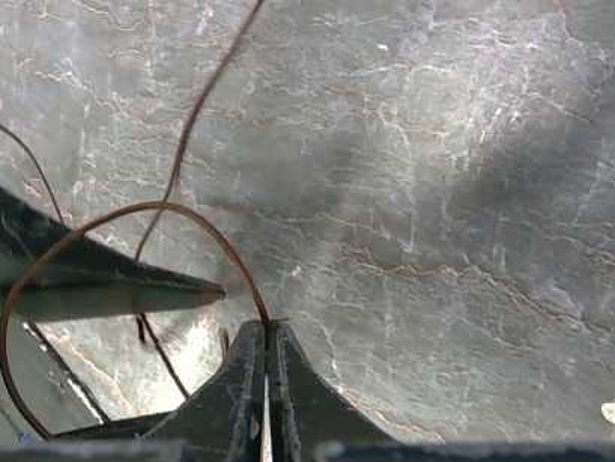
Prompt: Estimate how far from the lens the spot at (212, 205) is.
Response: 21 centimetres.

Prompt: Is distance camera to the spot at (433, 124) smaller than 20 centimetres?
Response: Yes.

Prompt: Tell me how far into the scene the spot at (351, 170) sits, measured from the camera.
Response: 18 centimetres.

